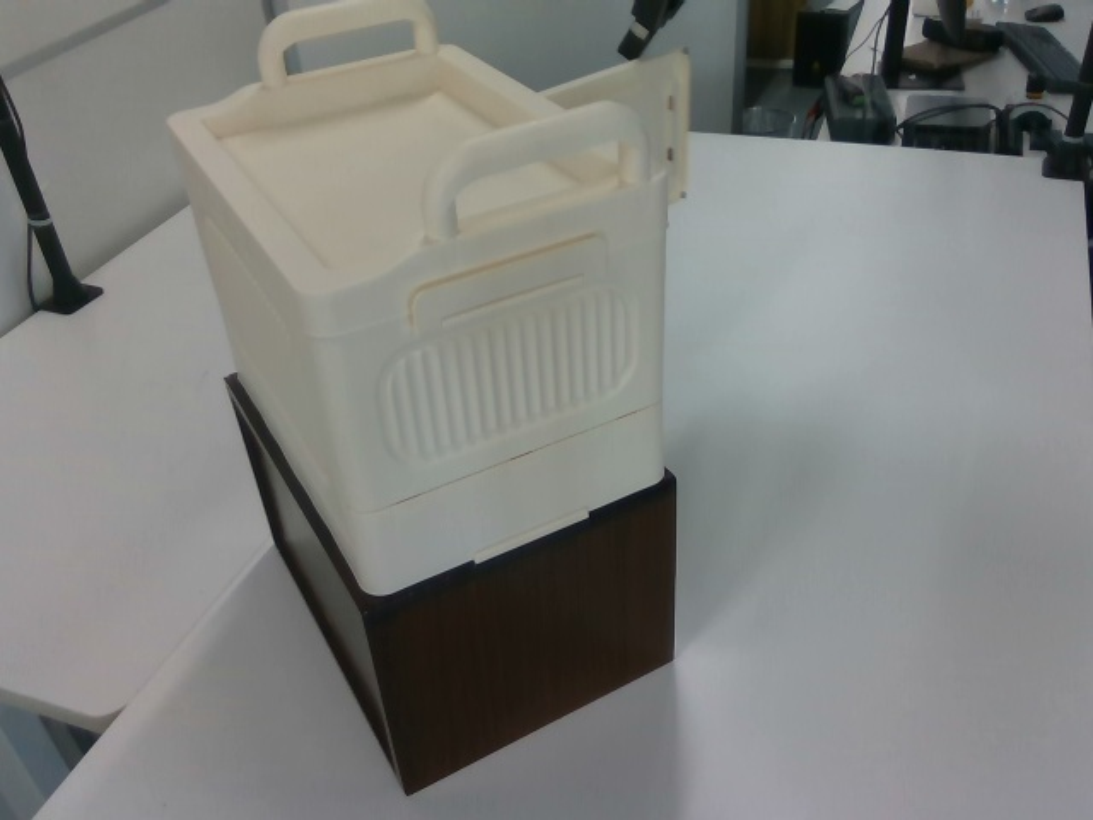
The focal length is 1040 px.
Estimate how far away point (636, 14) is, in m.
0.975
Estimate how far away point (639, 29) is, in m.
1.001
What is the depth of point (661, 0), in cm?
93.5
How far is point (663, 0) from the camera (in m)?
0.934
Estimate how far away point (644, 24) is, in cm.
99.2
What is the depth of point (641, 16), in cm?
97.5
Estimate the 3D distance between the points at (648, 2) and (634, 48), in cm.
6.4
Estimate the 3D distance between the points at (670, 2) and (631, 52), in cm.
6.1
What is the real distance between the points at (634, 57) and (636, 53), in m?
0.004
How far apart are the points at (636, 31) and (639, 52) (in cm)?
2.1
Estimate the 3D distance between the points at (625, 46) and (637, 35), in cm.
1.7
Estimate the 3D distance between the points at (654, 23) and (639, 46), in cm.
4.7
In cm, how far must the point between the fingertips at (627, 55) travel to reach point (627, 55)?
0.7
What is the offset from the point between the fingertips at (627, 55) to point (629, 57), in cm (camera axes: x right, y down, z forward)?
0.1, 0.4, -0.7
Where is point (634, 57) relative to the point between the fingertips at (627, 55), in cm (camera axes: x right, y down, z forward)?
0.6, 0.5, -0.9
